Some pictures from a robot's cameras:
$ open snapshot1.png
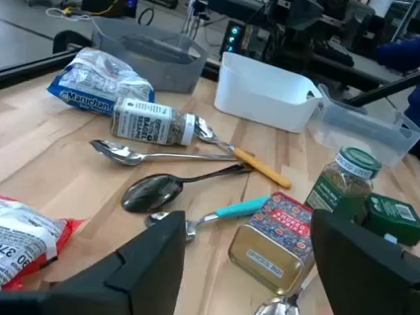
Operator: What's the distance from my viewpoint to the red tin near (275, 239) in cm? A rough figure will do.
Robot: About 27 cm.
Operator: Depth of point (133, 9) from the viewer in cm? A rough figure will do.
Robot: Approximately 471 cm.
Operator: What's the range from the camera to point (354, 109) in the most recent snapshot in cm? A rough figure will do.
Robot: That's 70 cm.
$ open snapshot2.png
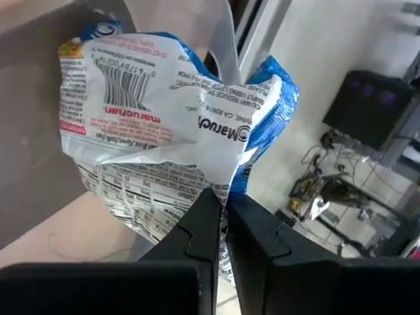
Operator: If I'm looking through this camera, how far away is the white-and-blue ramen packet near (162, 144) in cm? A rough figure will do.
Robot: I'd say 11 cm.
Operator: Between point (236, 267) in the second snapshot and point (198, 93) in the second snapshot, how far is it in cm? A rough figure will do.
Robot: Roughly 6 cm in a straight line.
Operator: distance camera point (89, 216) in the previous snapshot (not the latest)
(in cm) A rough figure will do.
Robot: 30 cm or so.
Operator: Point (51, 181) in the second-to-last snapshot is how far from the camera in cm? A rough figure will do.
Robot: 32 cm from the camera.
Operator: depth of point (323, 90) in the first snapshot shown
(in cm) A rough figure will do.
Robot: 66 cm or so.
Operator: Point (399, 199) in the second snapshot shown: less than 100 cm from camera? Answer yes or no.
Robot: No.
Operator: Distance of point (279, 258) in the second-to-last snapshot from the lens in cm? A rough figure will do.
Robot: That's 27 cm.
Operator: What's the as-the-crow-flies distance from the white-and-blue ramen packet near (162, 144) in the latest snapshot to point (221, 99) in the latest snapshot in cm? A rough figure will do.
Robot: Close to 3 cm.
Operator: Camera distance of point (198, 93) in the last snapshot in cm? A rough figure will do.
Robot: It's 10 cm away.
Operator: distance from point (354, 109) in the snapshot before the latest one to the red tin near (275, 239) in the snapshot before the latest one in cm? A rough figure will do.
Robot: Approximately 54 cm.
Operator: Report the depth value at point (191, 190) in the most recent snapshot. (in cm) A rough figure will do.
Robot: The camera is 11 cm from point (191, 190) in the most recent snapshot.
